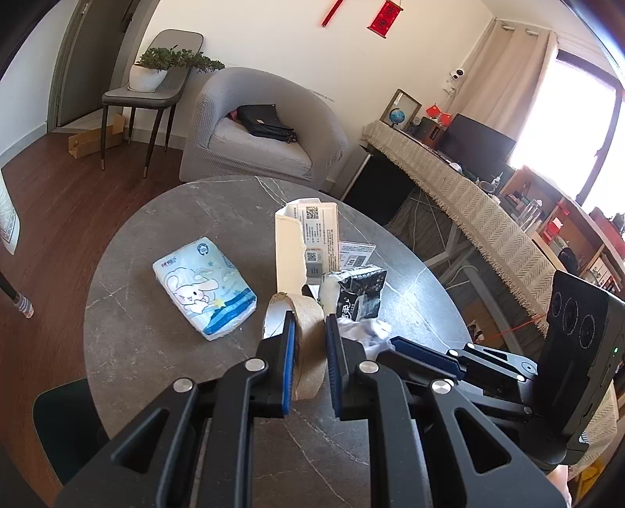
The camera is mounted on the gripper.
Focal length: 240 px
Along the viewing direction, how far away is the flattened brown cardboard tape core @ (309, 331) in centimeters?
11.1 cm
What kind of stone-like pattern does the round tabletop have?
Marble
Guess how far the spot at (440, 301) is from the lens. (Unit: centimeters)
34.8 cm
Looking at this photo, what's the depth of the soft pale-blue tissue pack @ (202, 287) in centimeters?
16.6 cm
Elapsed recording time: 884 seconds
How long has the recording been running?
The recording has been running for 884 seconds.
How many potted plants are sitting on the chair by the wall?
There is one potted plant on the chair.
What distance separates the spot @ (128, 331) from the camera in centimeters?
12.4 cm
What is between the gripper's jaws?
a tan cardboard ring
